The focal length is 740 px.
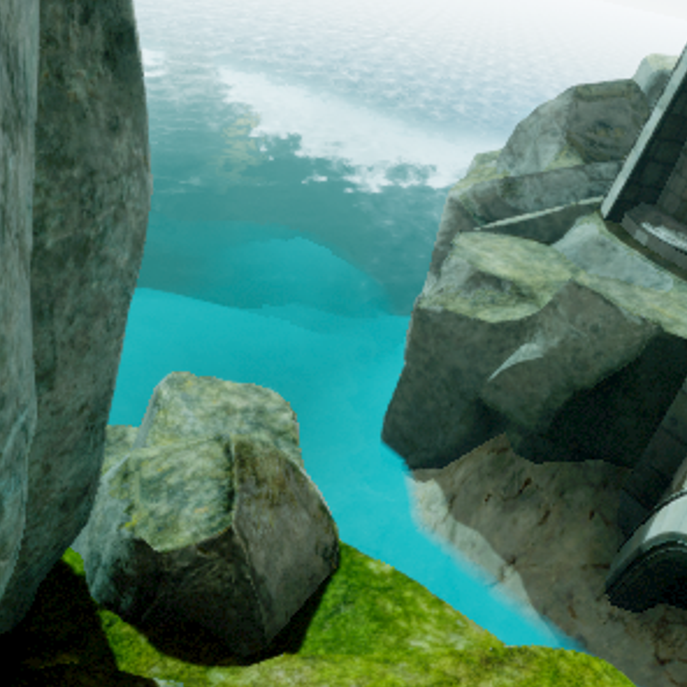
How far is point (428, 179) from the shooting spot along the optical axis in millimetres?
77474

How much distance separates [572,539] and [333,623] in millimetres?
8343

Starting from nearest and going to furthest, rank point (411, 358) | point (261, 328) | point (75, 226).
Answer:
point (75, 226)
point (411, 358)
point (261, 328)

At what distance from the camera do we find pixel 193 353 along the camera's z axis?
22022 mm

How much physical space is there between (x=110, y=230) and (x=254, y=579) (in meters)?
2.55

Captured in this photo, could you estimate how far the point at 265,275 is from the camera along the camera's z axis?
32.0 m

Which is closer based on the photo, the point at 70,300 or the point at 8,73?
the point at 8,73

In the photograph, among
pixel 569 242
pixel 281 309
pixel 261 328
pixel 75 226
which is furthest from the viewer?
pixel 281 309

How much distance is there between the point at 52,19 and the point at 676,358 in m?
10.7

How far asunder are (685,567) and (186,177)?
57515 millimetres

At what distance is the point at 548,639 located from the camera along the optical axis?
468 inches

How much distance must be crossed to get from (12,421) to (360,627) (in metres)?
3.94

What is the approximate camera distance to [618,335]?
40.0ft

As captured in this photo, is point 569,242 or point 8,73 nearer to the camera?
point 8,73

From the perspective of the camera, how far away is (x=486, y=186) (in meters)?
19.1

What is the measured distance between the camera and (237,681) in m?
4.33

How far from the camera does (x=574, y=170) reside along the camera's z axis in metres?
18.5

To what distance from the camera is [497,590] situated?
497 inches

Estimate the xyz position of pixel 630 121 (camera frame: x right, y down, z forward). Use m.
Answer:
(6.53, -4.85, 19.67)

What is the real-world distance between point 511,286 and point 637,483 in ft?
14.7

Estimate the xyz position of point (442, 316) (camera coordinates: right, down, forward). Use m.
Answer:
(1.81, -0.38, 14.92)

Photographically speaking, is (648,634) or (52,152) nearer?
(52,152)

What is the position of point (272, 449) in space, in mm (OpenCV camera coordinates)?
(-580, 866, 5906)
